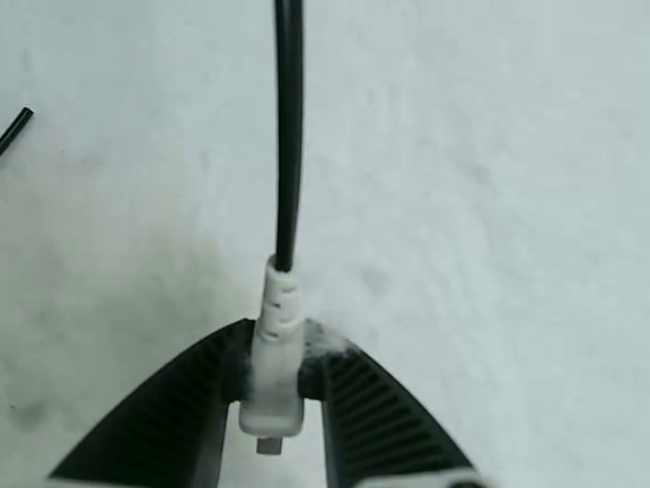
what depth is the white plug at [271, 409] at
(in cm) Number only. 12.5
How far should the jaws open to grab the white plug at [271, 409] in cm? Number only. 1.2
